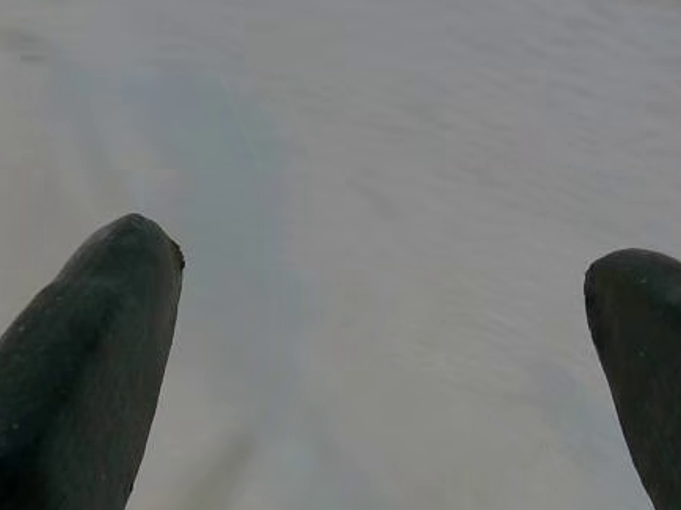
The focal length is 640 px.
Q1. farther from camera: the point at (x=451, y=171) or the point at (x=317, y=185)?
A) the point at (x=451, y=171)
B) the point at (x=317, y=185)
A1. B

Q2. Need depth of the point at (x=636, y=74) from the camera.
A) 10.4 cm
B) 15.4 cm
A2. B

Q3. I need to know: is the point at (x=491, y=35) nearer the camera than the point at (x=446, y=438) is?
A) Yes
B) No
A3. A

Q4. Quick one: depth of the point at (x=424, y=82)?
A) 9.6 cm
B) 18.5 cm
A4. B

